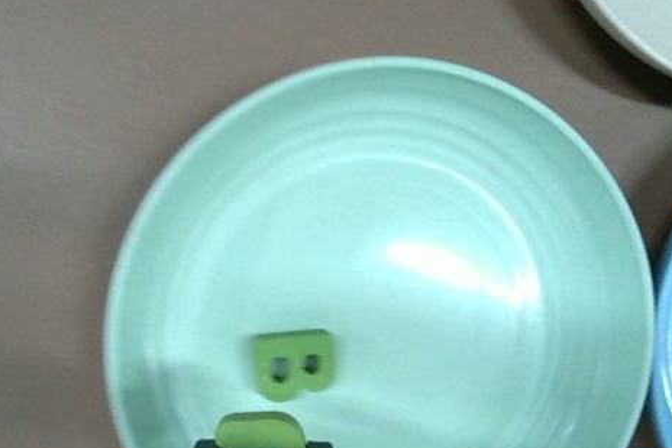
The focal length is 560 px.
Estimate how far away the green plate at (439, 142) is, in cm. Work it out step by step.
Real size ~ 19.2 cm
Edge pixels: (123, 244), (651, 343)
Size in the image = sqrt((651 - 123)**2 + (343 - 244)**2) = 537 px
Depth = focal length * real size / size in the image = 560 * 19.2 / 537 = 20.0 cm
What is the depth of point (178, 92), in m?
0.205
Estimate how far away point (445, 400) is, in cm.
22.4
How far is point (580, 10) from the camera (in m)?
0.219
